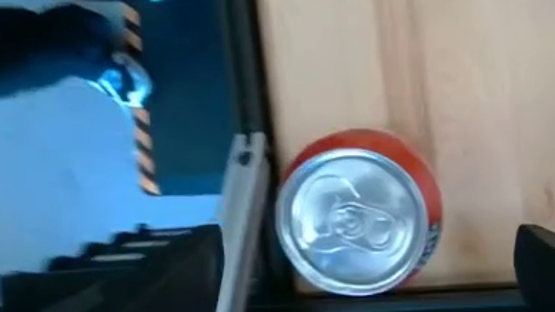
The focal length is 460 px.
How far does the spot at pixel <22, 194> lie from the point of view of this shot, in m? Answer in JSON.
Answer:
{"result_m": 1.197}
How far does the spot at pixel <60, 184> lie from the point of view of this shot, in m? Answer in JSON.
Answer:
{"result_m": 1.153}
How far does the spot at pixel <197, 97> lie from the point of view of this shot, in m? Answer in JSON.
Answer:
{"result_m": 0.852}
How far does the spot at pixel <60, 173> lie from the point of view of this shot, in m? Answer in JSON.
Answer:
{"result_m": 1.149}
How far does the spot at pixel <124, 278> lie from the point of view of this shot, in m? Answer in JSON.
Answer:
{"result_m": 0.076}
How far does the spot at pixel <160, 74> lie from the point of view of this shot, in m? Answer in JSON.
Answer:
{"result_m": 0.869}
